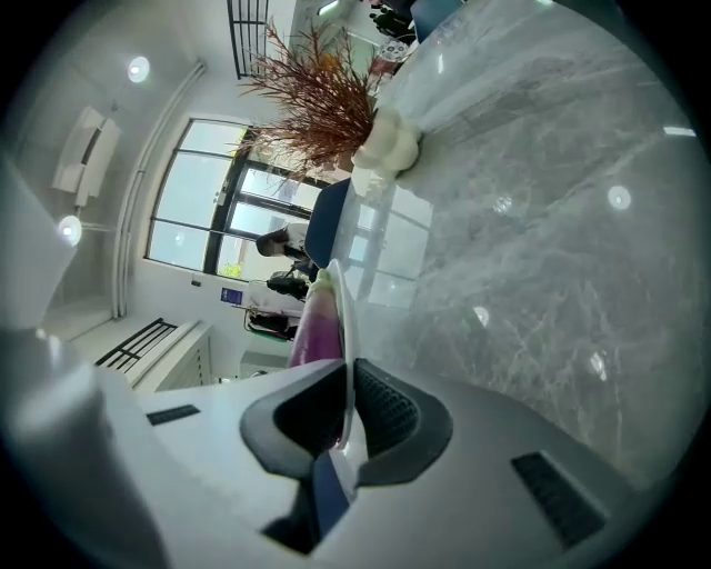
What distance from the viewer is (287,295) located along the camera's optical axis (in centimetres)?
313.2

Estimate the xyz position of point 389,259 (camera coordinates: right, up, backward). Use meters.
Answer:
(0.051, 0.031, -0.243)

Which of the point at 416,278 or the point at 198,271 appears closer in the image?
the point at 416,278

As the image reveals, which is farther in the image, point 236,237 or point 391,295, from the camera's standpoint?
point 236,237

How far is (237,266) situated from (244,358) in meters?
2.020

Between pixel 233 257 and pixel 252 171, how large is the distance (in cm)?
195.7

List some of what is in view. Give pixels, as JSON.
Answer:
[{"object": "eggplant", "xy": [317, 330]}]

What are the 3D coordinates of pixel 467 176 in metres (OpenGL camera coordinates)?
(0.113, 0.105, -0.134)

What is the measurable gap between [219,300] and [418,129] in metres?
4.128

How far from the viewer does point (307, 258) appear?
1658mm

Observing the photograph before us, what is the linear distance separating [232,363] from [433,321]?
184.18 inches

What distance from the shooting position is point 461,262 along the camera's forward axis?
13.3 centimetres

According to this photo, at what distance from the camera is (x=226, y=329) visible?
310.6cm

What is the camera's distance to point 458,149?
145mm

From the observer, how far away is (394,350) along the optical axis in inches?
7.49

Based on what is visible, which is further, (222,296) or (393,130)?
(222,296)

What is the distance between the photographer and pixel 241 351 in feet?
10.732

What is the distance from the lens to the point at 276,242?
1.479 m
